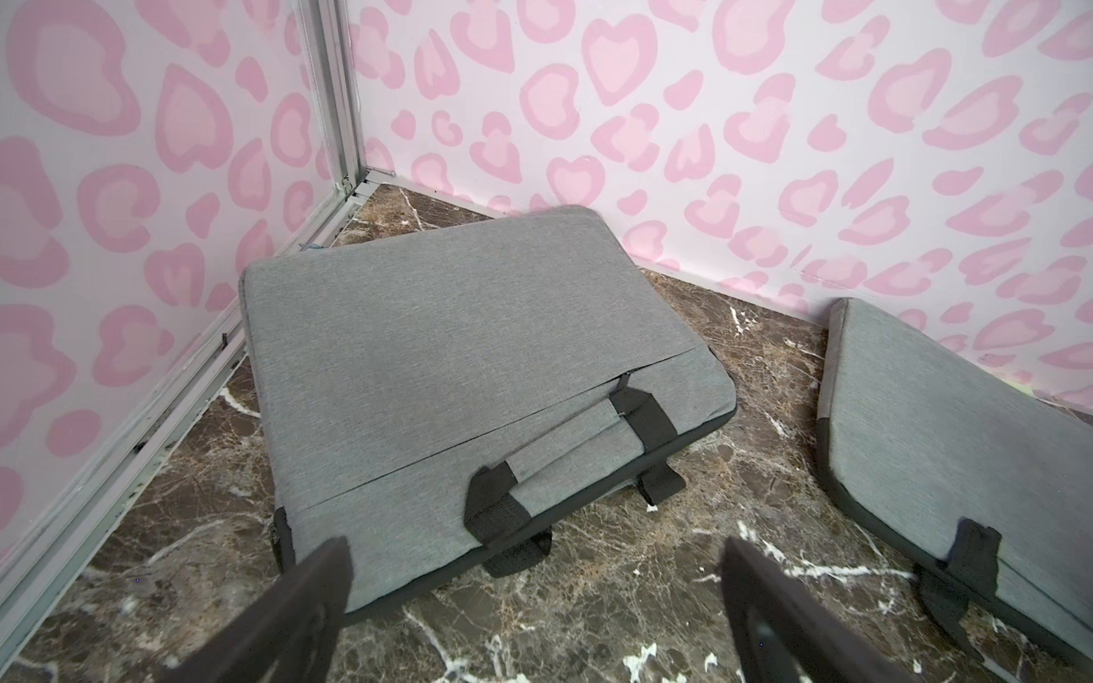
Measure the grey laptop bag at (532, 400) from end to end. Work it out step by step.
True span ≈ 39.9 cm
Edge pixels: (266, 444), (724, 369)
Apparent span = √((724 − 266)² + (444 − 369)²) = 464 px
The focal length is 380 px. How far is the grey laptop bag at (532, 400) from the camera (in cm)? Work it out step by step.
Distance from the camera = focal length × true span / apparent span = 380 × 39.9 / 464 = 32.7 cm
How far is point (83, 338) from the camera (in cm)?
27.6
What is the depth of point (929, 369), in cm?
46.8
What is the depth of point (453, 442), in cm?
28.5
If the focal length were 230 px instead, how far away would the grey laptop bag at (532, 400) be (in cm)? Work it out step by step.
Distance from the camera = focal length × true span / apparent span = 230 × 39.9 / 464 = 19.8 cm
